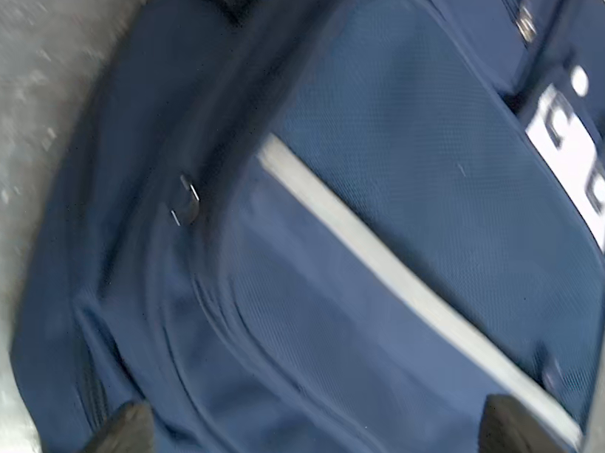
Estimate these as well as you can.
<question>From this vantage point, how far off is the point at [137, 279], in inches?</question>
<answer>Close to 7 inches.</answer>
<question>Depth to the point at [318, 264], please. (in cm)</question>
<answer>19 centimetres or so.</answer>
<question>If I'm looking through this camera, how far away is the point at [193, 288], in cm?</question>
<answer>Close to 17 centimetres.</answer>
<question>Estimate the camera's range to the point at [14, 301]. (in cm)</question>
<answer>Depth: 24 centimetres.</answer>
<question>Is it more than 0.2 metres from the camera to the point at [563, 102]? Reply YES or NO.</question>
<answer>YES</answer>
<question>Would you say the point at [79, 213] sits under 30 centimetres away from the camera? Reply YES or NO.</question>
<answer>YES</answer>
